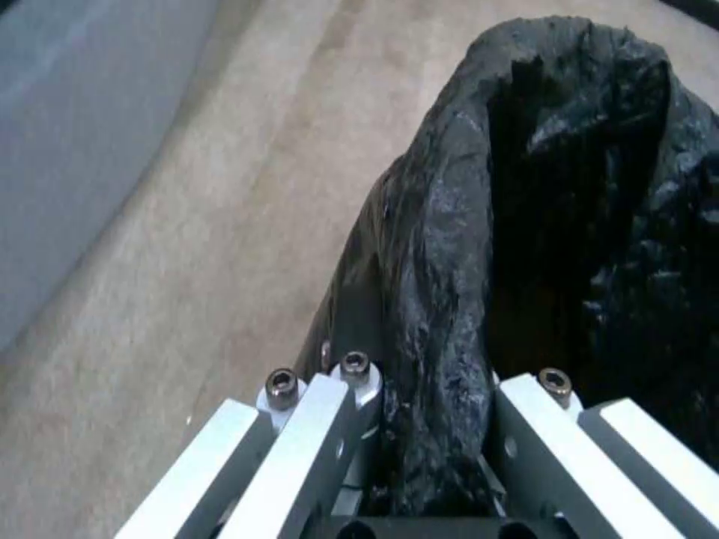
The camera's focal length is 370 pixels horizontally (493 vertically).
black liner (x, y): <441, 299>
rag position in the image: not in this picture
